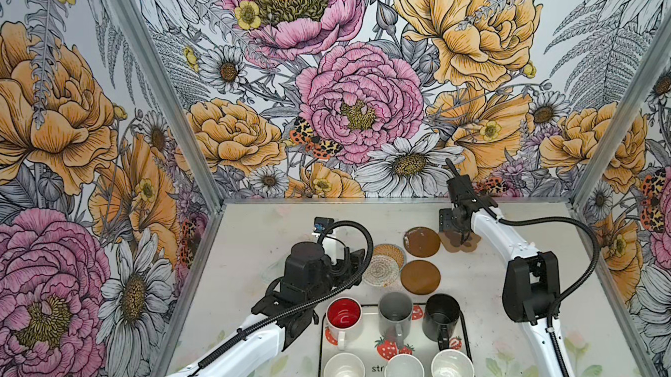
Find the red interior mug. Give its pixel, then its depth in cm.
(343, 313), 94.9 cm
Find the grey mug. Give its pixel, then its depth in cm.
(395, 314), 93.6 cm
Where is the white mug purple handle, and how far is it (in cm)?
(344, 373), 86.6 cm
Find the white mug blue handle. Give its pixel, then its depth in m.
(403, 375), 0.862 m
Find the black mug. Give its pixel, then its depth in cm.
(441, 315), 94.8 cm
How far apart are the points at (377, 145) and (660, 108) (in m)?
0.725
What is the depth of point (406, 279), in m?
1.050
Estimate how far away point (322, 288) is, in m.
0.700
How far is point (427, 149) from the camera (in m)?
1.139
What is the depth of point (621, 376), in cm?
87.0
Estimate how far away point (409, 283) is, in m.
1.044
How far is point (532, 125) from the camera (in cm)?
108.2
